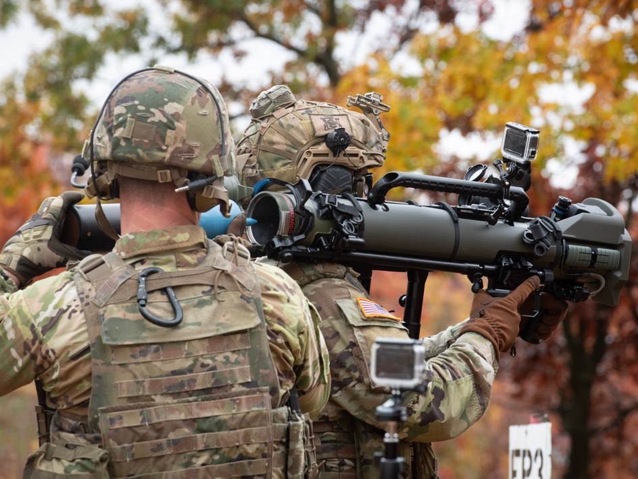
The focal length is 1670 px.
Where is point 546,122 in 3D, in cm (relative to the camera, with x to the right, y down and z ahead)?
(224, -115, 1649)

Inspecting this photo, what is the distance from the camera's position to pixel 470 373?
6.60 m

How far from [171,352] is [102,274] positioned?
34 centimetres

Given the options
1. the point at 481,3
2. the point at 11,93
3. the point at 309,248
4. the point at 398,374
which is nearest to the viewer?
the point at 398,374

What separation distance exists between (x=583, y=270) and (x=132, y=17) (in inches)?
632

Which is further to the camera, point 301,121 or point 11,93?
point 11,93

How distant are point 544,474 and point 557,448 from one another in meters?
21.4

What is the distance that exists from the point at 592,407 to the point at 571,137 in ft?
19.2

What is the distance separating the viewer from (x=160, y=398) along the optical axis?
16.3 ft

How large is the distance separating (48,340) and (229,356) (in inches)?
21.9

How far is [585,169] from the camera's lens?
59.8 feet

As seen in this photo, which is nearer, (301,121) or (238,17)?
(301,121)

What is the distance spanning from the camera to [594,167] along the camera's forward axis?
1805 cm

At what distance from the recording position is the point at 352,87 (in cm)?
1866

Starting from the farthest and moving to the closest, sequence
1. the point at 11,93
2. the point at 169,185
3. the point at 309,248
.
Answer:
the point at 11,93 > the point at 309,248 > the point at 169,185

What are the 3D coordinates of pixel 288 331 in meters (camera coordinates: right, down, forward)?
(-0.10, 0.29, 5.34)

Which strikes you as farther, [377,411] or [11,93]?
[11,93]

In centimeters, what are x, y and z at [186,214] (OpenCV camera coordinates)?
(-44, -8, 548)

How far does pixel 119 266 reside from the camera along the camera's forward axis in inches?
202

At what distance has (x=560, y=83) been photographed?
16599 mm

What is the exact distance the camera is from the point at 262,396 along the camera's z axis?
5.15 metres

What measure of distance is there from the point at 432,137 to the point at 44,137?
1074cm

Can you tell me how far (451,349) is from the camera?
267 inches
